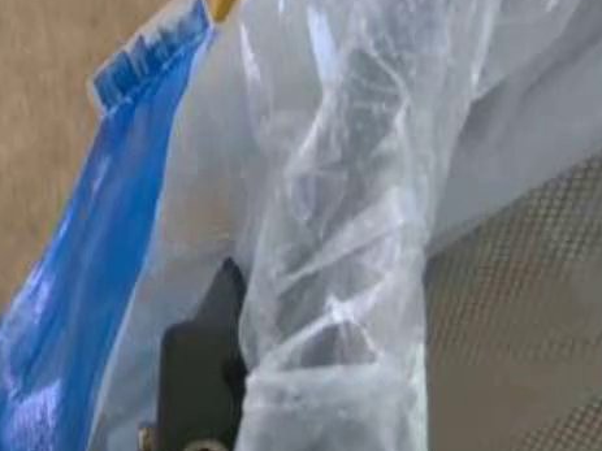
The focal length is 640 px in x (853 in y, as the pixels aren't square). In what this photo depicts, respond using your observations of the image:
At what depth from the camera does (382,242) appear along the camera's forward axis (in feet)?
0.35

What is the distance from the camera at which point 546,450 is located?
23.5cm

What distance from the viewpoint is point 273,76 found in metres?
0.12

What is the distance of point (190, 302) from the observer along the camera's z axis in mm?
141

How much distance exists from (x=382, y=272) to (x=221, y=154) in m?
0.04

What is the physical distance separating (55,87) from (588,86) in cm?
48.5

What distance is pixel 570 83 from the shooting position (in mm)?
172

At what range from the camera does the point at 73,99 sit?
1.858 ft

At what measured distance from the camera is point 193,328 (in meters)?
0.13

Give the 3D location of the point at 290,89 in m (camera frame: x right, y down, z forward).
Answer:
(-0.002, -0.018, 0.118)

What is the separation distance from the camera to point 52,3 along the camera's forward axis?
23.46 inches

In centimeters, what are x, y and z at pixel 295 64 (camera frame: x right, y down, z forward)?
(-0.1, -2.1, 11.8)

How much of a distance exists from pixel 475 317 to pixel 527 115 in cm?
7.5

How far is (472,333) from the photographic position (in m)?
0.24

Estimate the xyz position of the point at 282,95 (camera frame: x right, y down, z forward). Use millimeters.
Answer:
(-4, -17, 118)
